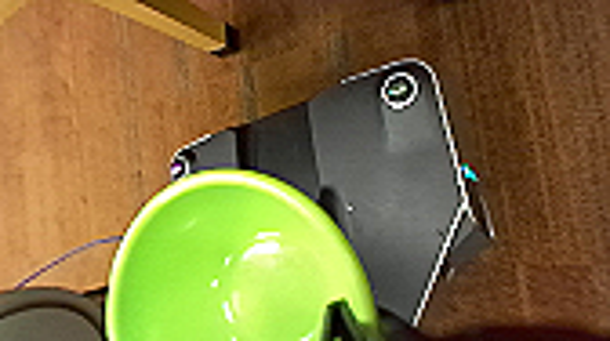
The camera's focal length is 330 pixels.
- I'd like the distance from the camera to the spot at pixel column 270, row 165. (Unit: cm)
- approximately 69.2 centimeters
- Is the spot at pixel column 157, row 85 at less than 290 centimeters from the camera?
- yes
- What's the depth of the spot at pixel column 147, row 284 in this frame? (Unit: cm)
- approximately 15.0 centimeters
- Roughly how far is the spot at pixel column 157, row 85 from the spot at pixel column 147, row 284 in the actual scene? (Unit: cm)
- approximately 129.4 centimeters
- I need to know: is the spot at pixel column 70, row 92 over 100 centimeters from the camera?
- yes
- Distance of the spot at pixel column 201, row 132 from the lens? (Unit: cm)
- approximately 115.0 centimeters
